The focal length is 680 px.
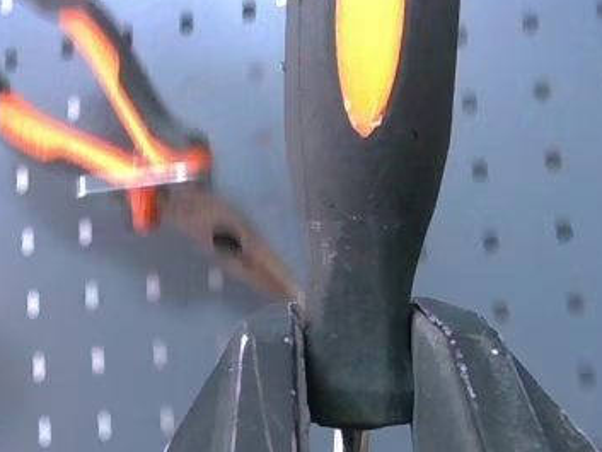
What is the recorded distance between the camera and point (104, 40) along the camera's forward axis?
0.765ft

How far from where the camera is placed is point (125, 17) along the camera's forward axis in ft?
0.834

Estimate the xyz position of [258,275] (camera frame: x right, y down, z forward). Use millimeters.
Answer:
(-14, 17, 226)

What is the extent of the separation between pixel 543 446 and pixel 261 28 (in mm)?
205

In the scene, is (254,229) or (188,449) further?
(254,229)

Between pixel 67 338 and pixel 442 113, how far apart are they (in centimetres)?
19.0

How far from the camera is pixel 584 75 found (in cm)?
22.9

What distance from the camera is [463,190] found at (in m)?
0.229

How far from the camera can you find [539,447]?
0.223 ft

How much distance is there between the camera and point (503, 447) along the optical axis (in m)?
0.067

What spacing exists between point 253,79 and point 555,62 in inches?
4.09

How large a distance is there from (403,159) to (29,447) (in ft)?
0.682

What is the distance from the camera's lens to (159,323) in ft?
0.777

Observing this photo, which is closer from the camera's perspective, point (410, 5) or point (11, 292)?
point (410, 5)

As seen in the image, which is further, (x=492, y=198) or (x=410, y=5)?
(x=492, y=198)

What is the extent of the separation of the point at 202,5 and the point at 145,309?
113 millimetres

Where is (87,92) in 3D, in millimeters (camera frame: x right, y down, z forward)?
(-79, -49, 251)

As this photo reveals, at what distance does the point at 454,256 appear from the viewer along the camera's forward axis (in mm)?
227

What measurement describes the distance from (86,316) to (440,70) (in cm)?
18.6

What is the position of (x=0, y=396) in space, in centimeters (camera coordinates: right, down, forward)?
(-11.2, 6.3, 24.5)

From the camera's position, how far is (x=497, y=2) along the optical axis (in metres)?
0.237
